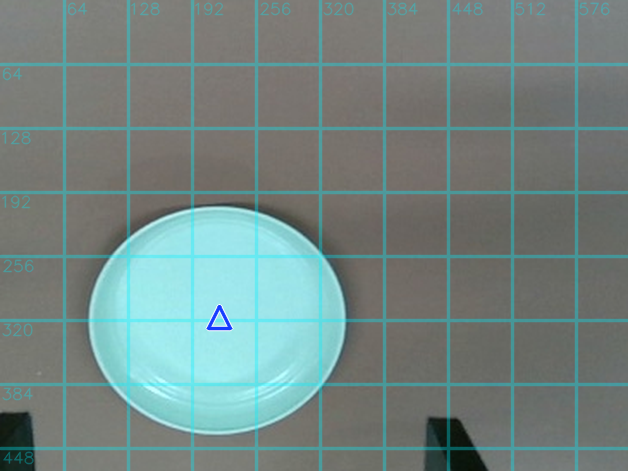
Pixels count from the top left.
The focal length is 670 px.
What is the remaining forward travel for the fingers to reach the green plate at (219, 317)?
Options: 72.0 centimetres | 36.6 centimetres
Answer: 36.6 centimetres
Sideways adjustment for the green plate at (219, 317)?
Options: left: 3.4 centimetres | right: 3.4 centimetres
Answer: left: 3.4 centimetres
